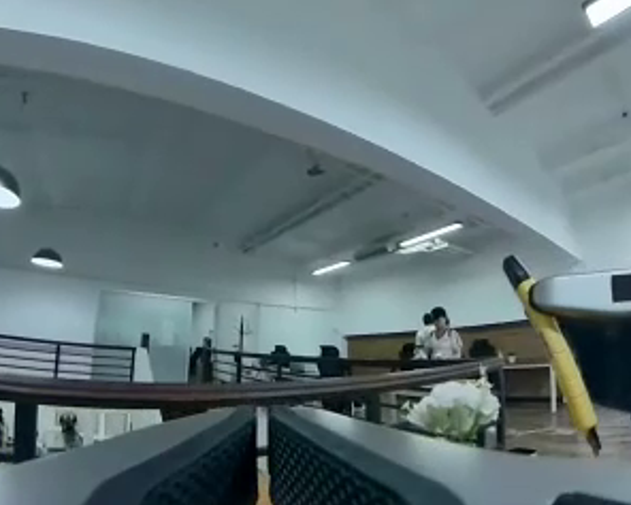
Question: Estimate depth: point column 551, row 271. [cm]
Answer: approx. 500 centimeters

Question: How far off is point column 122, row 207 from whoever took this picture, in cm?
Answer: approx. 506 centimeters

Question: Checking: how far is point column 30, row 322 from my camera right now, in cm?
Answer: approx. 479 centimeters

Question: What is the depth value of point column 493, row 297, in cm?
Answer: approx. 563 centimeters

Question: Out of point column 20, row 75 and point column 531, row 348, which is closer in?
Answer: point column 20, row 75

